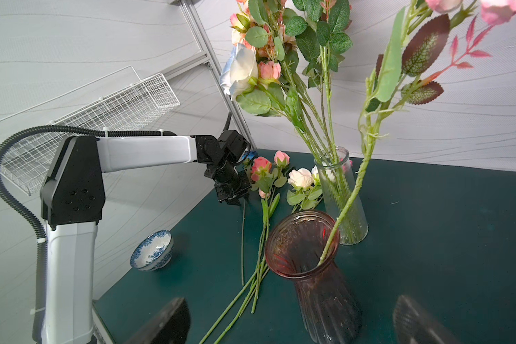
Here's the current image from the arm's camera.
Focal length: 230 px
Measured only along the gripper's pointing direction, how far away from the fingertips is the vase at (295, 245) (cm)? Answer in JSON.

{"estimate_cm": 19.1}

